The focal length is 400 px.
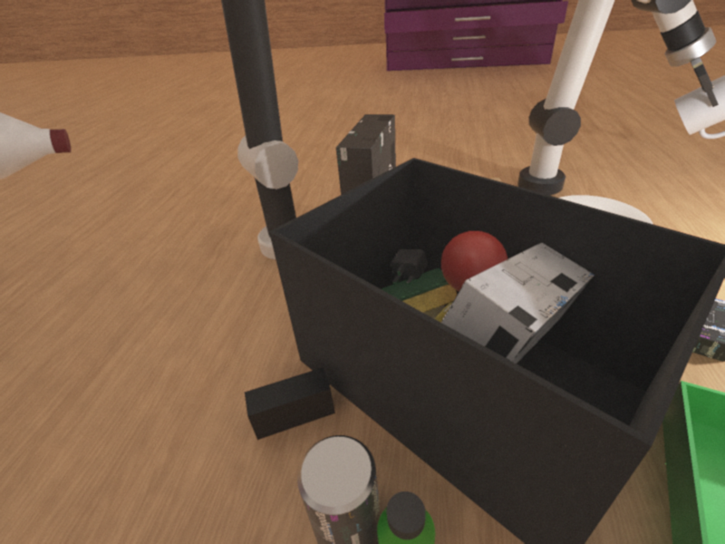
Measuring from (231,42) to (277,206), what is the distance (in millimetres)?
266

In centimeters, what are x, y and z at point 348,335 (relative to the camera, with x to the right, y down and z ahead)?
(-1.5, 6.8, 43.9)

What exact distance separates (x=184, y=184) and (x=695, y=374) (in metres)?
1.159

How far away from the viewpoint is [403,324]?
35.4 centimetres

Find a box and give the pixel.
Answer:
[517,300]

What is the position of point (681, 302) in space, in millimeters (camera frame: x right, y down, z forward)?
(337, 32, 427)

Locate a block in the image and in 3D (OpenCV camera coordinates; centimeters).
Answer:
[289, 403], at (-8.5, 15.3, 47.4)

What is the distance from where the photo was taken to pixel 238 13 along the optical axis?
568 mm

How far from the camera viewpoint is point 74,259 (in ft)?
2.782

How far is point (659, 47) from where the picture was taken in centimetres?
208.5

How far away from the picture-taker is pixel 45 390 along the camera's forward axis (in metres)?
0.577

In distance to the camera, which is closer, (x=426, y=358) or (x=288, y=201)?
(x=426, y=358)

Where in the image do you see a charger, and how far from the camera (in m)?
(409, 265), 0.579 m

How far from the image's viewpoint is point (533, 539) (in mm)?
374

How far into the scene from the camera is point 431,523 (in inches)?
13.05

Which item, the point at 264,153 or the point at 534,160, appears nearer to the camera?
the point at 264,153

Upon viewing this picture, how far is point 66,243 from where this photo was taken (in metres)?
0.904

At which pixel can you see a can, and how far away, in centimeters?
[340, 490], 32.1 centimeters

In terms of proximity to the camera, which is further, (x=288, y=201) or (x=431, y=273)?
(x=288, y=201)

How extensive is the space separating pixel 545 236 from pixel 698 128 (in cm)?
67.3

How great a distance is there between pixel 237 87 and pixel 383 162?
0.261m
